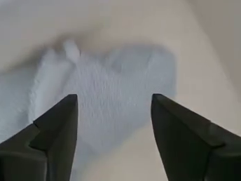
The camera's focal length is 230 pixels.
tool tip to the limp pale blue garment near [95, 96], distance please
A) 55.1 inches B) 6.2 inches C) 12.9 inches D) 26.6 inches
B
